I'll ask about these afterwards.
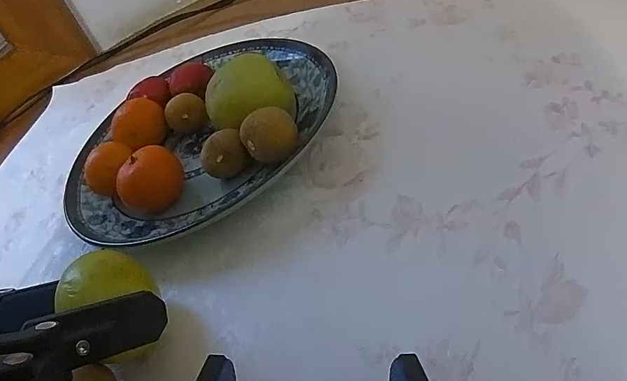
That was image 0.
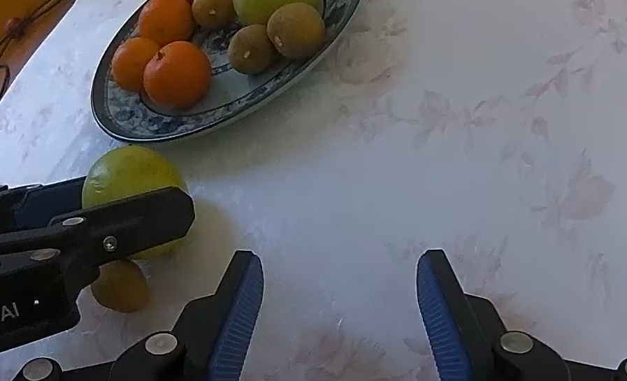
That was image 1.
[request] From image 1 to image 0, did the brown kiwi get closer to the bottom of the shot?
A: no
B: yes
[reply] B: yes
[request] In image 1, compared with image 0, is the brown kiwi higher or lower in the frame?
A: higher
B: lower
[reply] A: higher
